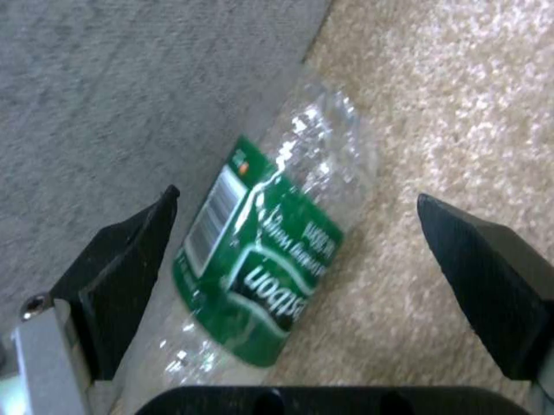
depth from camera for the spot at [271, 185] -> 10.5 centimetres
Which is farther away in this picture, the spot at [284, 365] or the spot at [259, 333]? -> the spot at [284, 365]
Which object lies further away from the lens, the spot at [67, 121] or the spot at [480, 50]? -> the spot at [480, 50]
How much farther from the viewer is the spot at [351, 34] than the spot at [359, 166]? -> 7.1 centimetres
